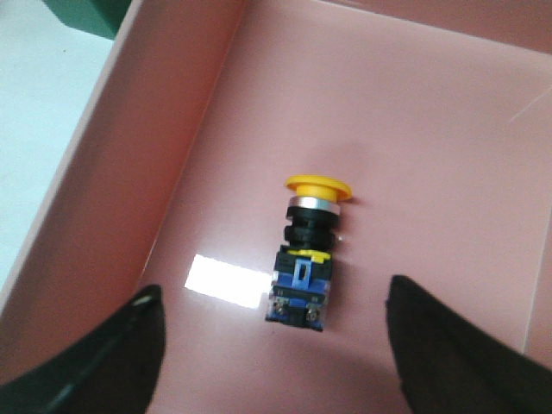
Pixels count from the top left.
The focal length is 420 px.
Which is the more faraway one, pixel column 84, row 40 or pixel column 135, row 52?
I'd go with pixel column 84, row 40.
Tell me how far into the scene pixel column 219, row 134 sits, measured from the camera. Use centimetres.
Looks like 27.2 cm.
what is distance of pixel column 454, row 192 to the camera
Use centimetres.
Roughly 25.6 cm.
